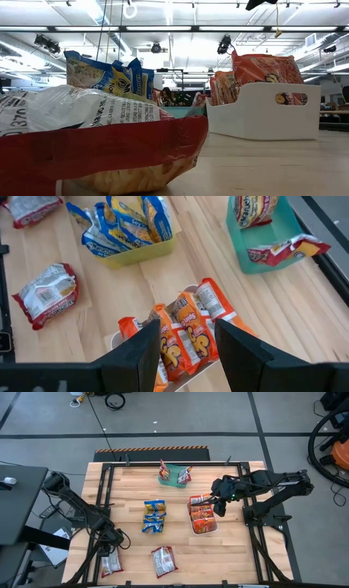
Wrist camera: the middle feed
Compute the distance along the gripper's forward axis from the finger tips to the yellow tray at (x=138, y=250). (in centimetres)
It's 29.9 cm.
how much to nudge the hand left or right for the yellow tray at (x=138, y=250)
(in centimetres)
Close to 8.7 cm to the left.
